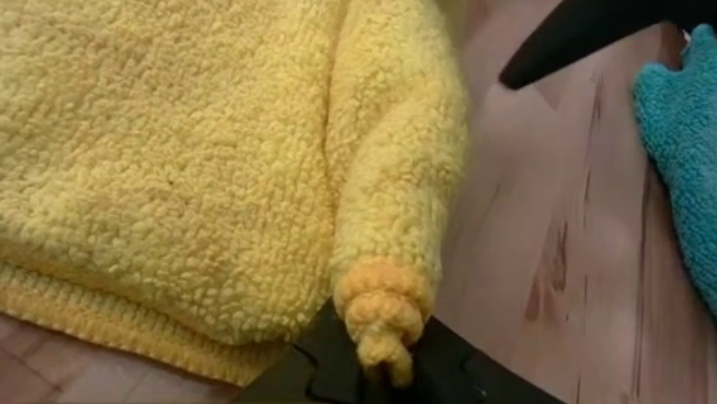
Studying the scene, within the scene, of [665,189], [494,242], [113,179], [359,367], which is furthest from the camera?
[665,189]

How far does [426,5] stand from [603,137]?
3.53 inches

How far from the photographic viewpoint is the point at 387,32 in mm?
125

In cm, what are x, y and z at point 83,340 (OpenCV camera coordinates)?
(-5.1, 2.5, 8.5)

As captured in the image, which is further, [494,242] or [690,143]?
[690,143]

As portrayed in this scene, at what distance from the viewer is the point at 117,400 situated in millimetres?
84

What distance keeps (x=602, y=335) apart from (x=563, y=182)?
49mm

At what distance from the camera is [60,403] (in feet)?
0.264

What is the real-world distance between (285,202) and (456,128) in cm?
4.2

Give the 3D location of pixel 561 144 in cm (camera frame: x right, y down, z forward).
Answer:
(6.8, -1.9, 16.7)

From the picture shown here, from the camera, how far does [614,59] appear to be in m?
0.209

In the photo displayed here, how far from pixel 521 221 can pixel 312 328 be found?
84mm

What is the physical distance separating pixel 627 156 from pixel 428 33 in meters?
0.102

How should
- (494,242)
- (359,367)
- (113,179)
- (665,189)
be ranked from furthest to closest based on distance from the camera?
(665,189)
(494,242)
(113,179)
(359,367)

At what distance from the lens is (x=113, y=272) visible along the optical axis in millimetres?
87

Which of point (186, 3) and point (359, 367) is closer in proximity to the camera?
point (359, 367)

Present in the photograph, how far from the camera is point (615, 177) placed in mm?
174

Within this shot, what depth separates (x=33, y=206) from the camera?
85mm

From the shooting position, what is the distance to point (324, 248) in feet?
0.356

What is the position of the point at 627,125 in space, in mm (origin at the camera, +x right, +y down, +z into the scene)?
(104, -29, 194)

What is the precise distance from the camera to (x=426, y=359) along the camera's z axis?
0.233ft
